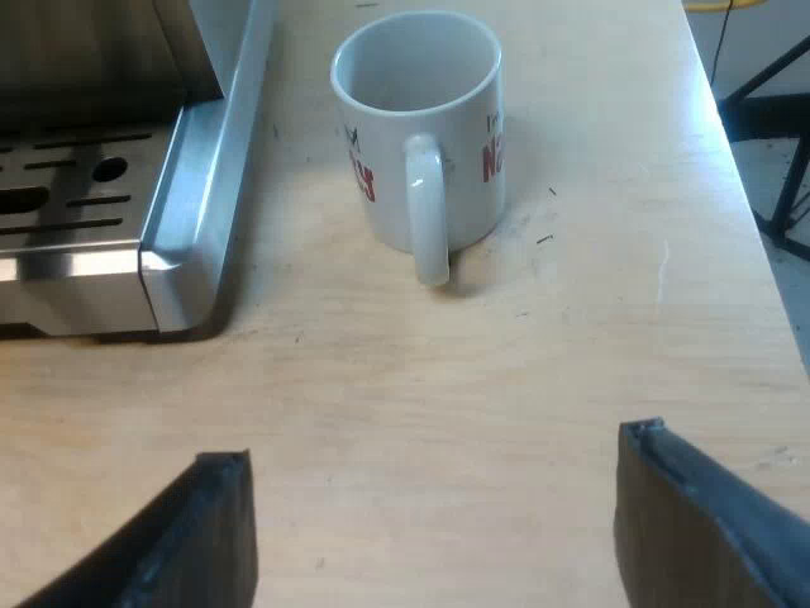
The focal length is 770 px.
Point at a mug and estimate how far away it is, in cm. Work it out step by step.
Position in the image: (468, 190)
Opposite edges: (348, 151), (502, 146)
Size in pixels = sqrt((502 - 348)^2 + (151 - 146)^2) = 154 px
Actual size ≈ 7.7 cm
Depth = focal length * actual size / size in pixels = 770 * 7.7 / 154 = 38.5 cm
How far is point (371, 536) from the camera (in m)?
0.33
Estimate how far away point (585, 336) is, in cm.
37.5
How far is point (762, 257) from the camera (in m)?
0.39
